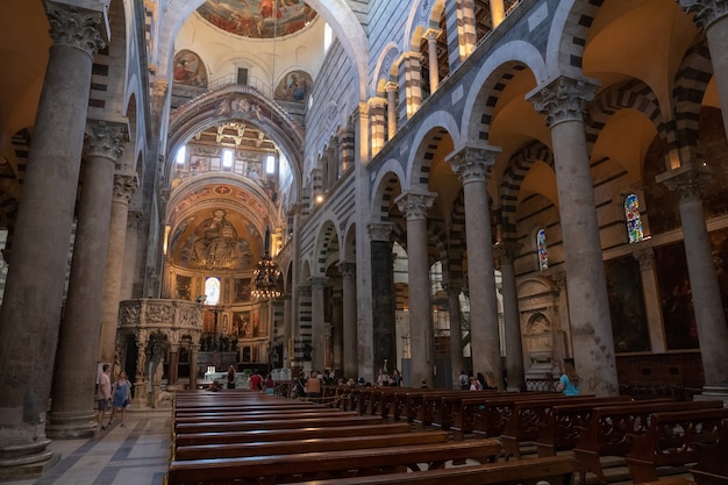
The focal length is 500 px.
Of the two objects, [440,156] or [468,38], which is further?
[440,156]

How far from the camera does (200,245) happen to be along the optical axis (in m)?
42.9

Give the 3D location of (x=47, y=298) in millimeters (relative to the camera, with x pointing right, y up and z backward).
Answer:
(-3320, -585, -5258)

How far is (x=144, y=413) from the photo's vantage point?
467 inches

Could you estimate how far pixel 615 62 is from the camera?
11.5 metres

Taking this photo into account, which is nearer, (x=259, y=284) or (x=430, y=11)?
(x=430, y=11)

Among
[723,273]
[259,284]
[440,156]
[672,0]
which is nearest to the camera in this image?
[672,0]

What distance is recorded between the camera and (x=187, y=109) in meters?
26.2

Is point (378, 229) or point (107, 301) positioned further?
point (378, 229)

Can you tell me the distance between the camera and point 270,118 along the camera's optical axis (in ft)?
92.5

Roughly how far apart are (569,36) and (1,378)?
8.98 m

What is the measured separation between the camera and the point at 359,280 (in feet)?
53.8

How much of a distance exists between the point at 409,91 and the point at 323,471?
1347 cm

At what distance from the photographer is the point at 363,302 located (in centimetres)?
1608

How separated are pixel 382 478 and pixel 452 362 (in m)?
16.2

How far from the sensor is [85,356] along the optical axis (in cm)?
755

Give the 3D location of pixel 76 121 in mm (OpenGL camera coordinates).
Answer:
(-3314, 1392, -5777)

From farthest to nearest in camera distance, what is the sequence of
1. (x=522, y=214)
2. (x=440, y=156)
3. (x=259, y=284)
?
(x=259, y=284) > (x=522, y=214) > (x=440, y=156)

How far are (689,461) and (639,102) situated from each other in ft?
36.4

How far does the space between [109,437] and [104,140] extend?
192 inches

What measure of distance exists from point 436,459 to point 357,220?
14.8 m

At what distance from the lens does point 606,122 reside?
44.6 ft

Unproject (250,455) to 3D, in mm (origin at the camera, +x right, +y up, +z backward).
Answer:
(-605, -1135, -2676)
